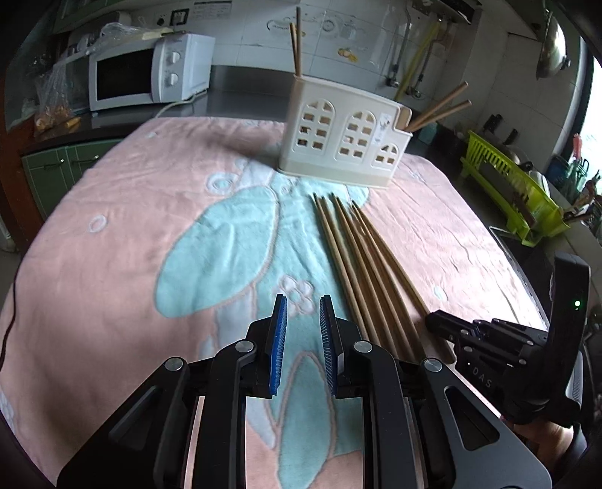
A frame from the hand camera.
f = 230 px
does the camera sit more than 500 millimeters from the chopsticks @ (361, 263)
Reply YES or NO. NO.
Where along the depth axis is the white microwave @ (150, 71), counting from the camera in millimetres? Tell me briefly. Estimated at 458 millimeters.
distance camera the holder @ (344, 143)
[millimetres] Tell me briefly. Depth: 304 millimeters.
